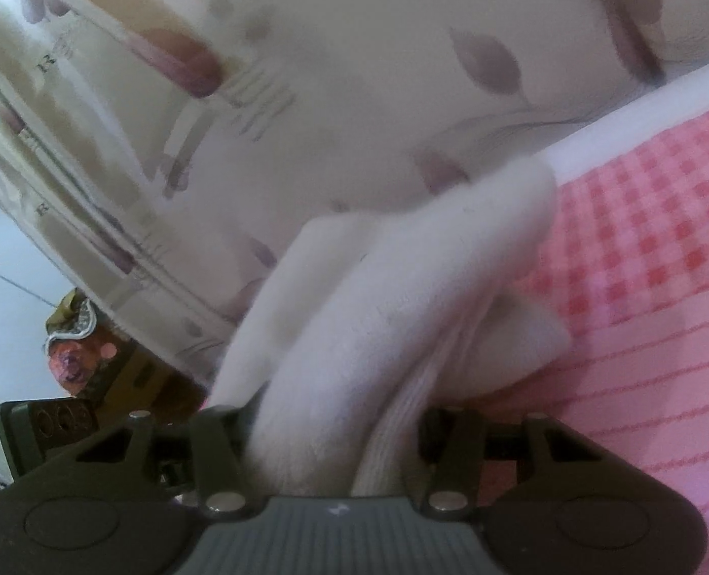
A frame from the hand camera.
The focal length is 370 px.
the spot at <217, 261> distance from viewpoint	72.2 centimeters
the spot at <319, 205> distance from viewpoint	54.0 centimeters
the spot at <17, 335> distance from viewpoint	108.0 centimeters
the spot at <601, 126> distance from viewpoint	27.1 centimeters
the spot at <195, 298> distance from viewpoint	75.2 centimeters
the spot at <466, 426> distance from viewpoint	8.3 centimeters
